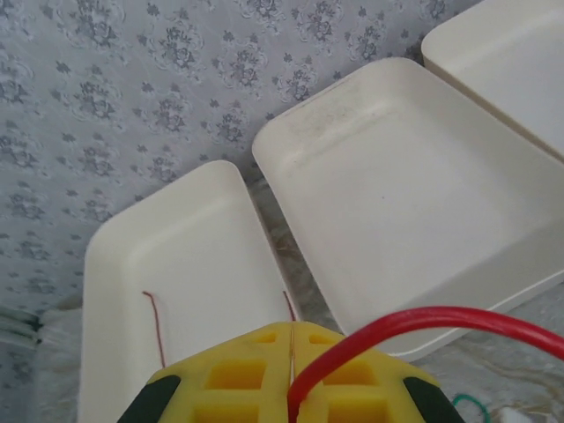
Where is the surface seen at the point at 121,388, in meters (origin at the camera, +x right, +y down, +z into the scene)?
(-0.199, 0.212, 0.411)

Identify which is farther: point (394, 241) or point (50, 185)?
point (50, 185)

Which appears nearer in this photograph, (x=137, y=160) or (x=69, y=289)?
(x=137, y=160)

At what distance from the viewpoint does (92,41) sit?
0.365 metres

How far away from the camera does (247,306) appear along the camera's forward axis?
0.436 metres

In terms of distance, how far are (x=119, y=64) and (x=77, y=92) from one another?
5.8 cm

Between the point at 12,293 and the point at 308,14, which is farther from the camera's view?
the point at 12,293

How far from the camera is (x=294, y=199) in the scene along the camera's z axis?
0.500 meters

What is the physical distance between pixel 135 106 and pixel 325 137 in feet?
0.907

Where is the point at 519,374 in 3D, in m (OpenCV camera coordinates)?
(0.209, 0.146, 0.306)

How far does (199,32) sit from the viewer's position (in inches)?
15.69

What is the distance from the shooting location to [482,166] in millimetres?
419

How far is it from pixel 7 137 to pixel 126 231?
0.190 m

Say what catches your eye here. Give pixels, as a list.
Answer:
- thin red strand [157, 324]
- red cable [414, 319]

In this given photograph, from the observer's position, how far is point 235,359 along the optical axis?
0.233 feet

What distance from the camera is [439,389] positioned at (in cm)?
6.0

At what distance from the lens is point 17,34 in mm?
338

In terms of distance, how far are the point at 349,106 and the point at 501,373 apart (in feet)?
1.292
